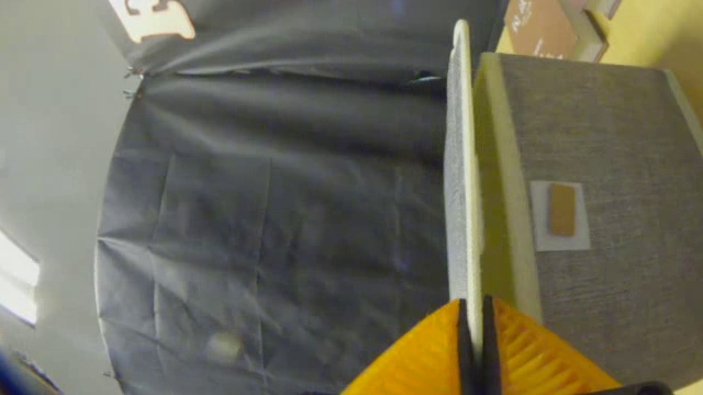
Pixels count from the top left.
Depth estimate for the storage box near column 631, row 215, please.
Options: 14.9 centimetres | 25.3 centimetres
14.9 centimetres
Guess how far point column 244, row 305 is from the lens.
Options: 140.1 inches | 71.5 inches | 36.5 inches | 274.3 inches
36.5 inches
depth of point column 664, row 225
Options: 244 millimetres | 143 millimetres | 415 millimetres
143 millimetres
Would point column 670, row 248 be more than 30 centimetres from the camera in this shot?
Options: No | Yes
No
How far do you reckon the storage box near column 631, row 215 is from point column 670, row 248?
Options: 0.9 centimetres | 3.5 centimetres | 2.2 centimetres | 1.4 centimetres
3.5 centimetres
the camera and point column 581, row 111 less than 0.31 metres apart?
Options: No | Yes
Yes
